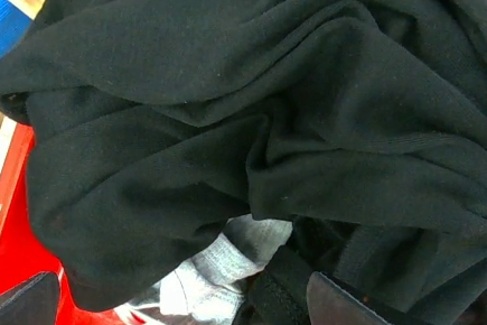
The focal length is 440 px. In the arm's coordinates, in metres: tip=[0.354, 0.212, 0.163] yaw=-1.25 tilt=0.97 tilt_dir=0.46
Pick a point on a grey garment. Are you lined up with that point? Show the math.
Grey garment: at (198, 299)
Spot straight below the gripper: (209, 278)
Offset right in the image ≈ -0.007 m
Offset up in the image ≈ -0.011 m
Image right, in the arm's axes = (cos(yaw), sin(yaw)) = (cos(-1.25), sin(-1.25)) = (0.315, -0.949)
Image up, in the arm's axes = (-sin(yaw), cos(yaw)) = (0.949, 0.315)
Move = offset right * image right + offset up * image up = -0.007 * (0.315, -0.949) + (-0.011) * (0.949, 0.315) = (-0.013, 0.003) m
Goal = tip + move = (0.354, 0.212) + (-0.013, 0.003) = (0.341, 0.215) m
Length of the move = sqrt((-0.013)^2 + 0.003^2) = 0.013 m
Lined up (within 0.02 m)? 0.013 < 0.02, so yes
